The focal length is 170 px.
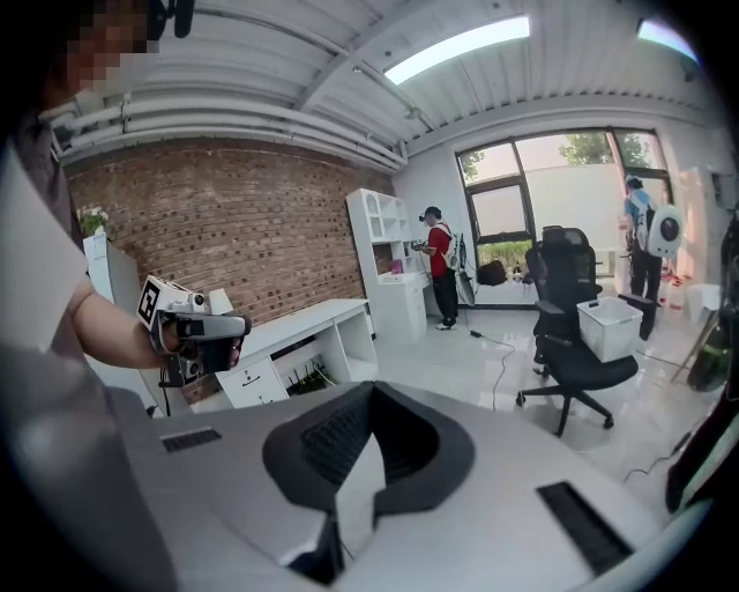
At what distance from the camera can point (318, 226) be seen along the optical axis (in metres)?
1.813

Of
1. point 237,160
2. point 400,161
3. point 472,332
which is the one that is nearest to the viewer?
point 237,160

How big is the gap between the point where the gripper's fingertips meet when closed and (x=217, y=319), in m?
0.201

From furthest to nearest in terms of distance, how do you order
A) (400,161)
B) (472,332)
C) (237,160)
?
(400,161), (472,332), (237,160)

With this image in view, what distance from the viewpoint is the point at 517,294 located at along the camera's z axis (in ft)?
7.131

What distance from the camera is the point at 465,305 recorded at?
2.713m

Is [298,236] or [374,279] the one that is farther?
[374,279]

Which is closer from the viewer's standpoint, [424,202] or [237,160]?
[237,160]

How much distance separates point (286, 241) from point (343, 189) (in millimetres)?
1108

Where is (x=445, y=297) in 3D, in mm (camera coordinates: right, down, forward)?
(935, 1, 2122)

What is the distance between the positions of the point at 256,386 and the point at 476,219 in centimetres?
345.6

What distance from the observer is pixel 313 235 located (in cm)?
177.6

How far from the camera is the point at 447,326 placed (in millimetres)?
2197

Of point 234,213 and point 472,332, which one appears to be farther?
point 472,332

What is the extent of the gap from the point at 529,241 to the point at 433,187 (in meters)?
1.749

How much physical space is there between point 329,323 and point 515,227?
2.983 m

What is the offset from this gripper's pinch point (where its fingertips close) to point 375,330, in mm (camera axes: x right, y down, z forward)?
(62, 392, 2248)

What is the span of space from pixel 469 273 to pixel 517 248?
0.894 meters

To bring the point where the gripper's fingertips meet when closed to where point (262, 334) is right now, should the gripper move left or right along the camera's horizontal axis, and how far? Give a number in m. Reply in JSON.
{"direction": "left", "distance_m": 0.773}

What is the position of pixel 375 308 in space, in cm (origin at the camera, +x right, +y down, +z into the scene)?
(5.2, 13.6, 224.0)

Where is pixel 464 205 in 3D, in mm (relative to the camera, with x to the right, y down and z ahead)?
(1450, -1442, 2345)

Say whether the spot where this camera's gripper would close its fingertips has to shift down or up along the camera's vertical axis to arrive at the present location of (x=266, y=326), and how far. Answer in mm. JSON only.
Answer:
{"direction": "down", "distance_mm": 185}

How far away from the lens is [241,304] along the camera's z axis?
4.153ft

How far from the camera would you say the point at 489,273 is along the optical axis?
2.445m

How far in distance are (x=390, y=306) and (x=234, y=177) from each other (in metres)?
2.098

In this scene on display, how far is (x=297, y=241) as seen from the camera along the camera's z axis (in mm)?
1638

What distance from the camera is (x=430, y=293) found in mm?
2728
